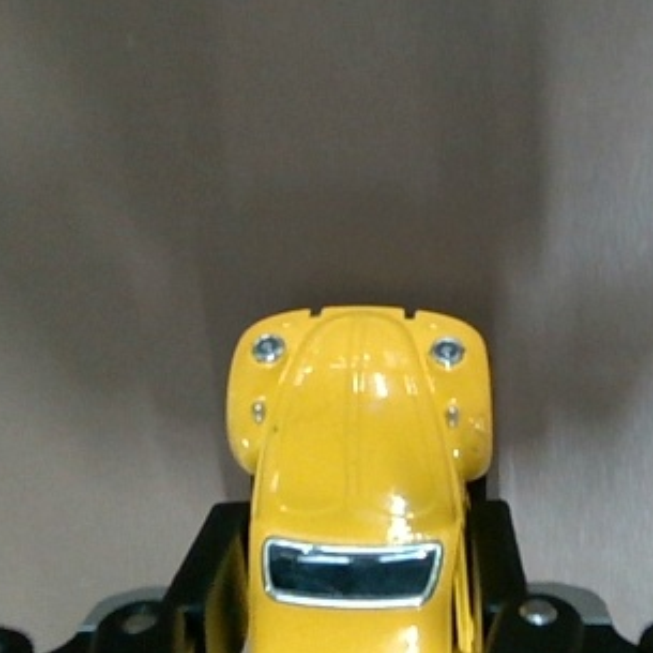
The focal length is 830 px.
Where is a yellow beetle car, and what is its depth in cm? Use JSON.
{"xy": [356, 405], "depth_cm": 13.3}
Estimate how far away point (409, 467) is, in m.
0.131
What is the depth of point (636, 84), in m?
0.142
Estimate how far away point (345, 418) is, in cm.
13.2
